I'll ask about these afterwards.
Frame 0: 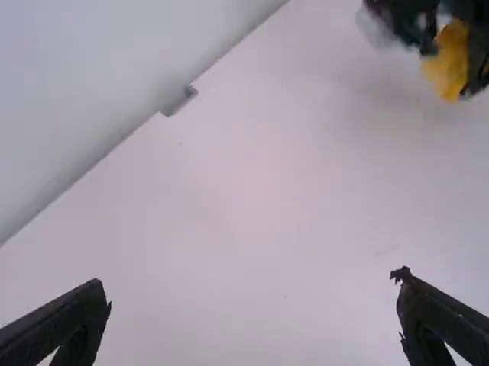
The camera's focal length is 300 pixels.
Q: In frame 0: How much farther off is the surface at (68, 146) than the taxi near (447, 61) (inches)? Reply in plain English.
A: 6.2 in behind.
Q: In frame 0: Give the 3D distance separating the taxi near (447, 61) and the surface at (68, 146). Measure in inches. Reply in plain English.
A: approx 19.0 in
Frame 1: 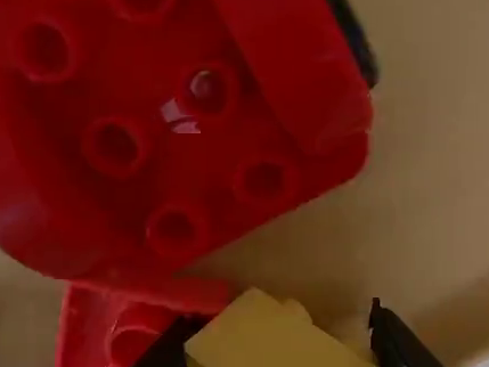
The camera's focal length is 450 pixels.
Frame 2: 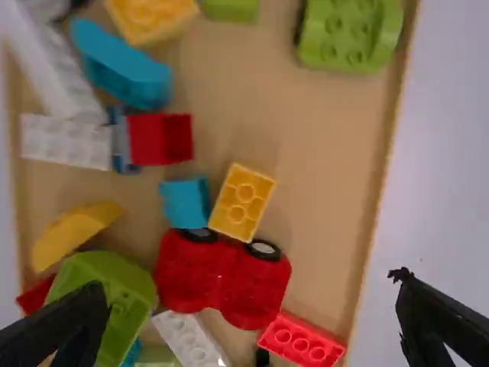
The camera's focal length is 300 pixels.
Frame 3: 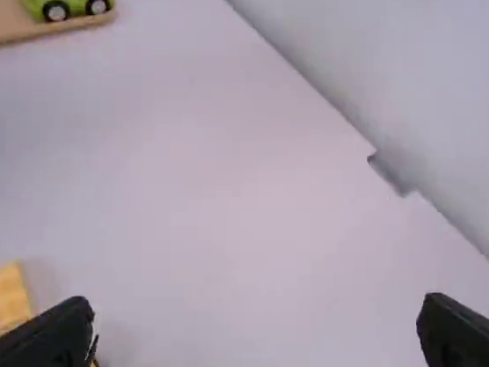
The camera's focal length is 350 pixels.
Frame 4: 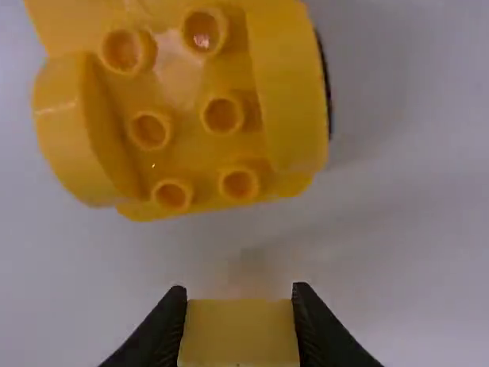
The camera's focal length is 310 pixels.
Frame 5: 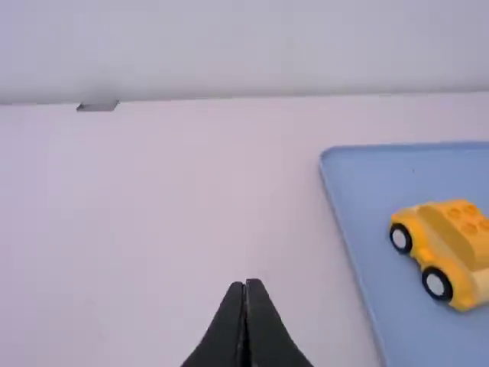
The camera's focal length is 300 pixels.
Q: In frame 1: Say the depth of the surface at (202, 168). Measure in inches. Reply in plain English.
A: 2.7 in, roughly.
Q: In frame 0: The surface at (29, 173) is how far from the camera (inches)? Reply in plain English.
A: Somewhere near 16.4 in.
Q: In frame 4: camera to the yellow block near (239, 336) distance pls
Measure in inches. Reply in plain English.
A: The depth is 3.3 in.
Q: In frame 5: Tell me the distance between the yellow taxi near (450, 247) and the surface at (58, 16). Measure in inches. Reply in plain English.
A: My estimate is 23.5 in.
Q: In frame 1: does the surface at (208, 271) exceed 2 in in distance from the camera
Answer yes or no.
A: yes
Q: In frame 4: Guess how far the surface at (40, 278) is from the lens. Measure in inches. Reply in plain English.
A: Approximately 4.7 in.
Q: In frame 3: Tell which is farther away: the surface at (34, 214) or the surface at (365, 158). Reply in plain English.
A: I'd go with the surface at (365, 158).
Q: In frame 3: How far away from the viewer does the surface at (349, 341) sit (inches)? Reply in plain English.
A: That's 11.7 in.
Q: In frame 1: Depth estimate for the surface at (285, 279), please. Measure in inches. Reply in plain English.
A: That's 4.0 in.
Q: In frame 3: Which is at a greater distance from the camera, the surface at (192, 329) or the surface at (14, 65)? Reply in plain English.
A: Probably the surface at (14, 65).
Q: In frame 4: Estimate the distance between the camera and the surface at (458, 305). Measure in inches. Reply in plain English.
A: I'd estimate 4.7 in.
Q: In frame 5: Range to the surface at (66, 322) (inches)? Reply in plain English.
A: It's 9.6 in away.
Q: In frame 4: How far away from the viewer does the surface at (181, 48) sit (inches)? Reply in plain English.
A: About 2.4 in.
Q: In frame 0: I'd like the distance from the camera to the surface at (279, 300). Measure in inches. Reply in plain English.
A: Roughly 11.6 in.
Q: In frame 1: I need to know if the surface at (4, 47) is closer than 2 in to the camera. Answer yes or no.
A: no
